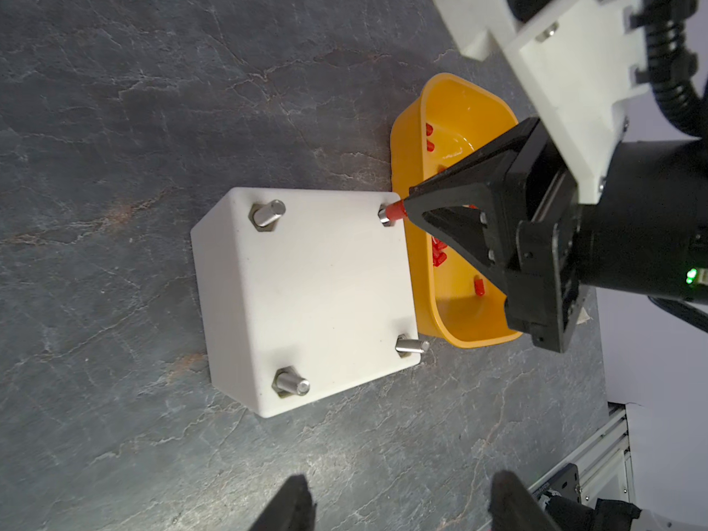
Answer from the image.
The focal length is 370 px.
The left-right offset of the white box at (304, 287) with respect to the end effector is 1.9 inches to the left.
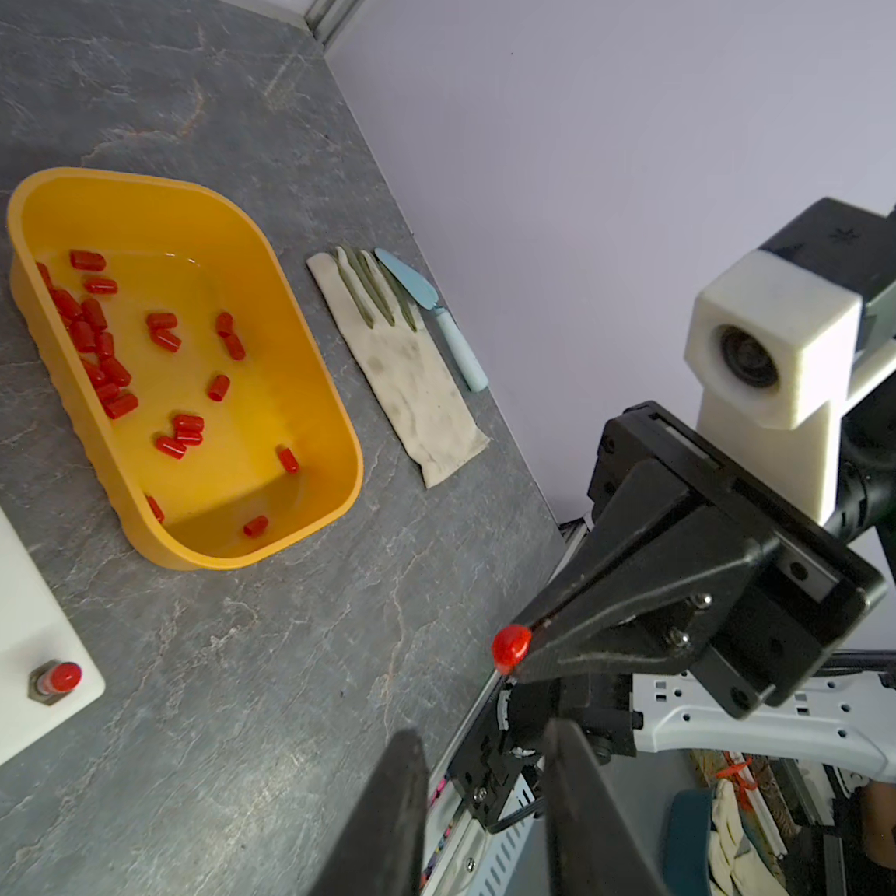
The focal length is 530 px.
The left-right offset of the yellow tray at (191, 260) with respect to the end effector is 8.9 inches to the left.
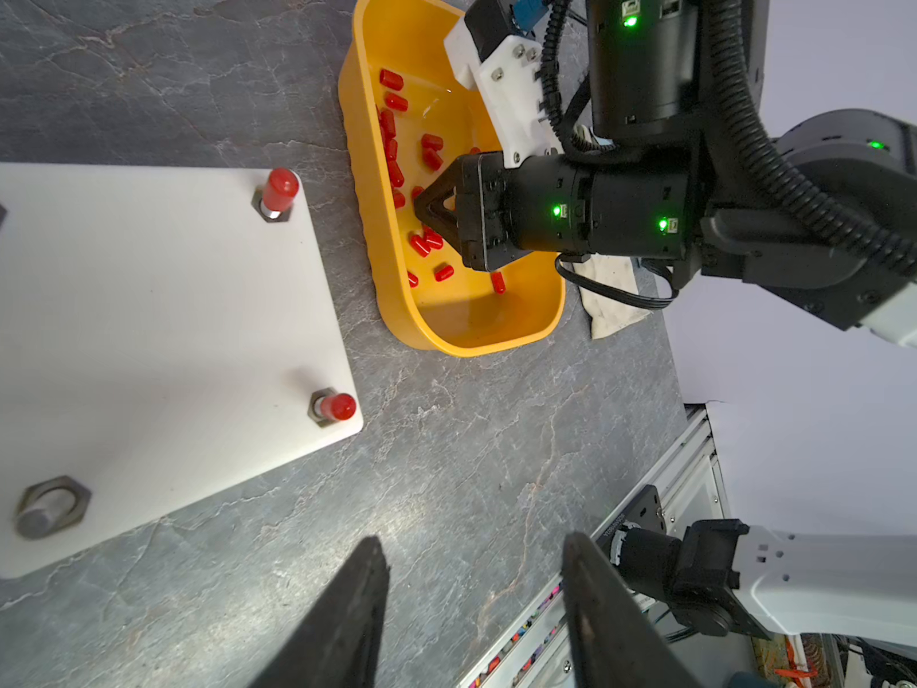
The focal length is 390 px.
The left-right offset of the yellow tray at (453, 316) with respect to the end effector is 0.5 inches to the left.
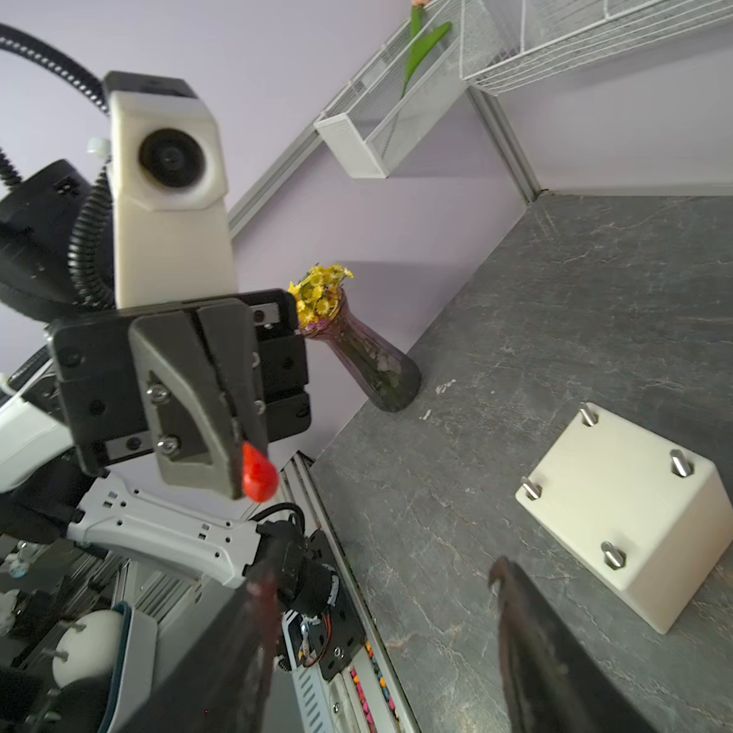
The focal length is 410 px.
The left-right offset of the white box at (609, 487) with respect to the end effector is 7.0 inches to the right.
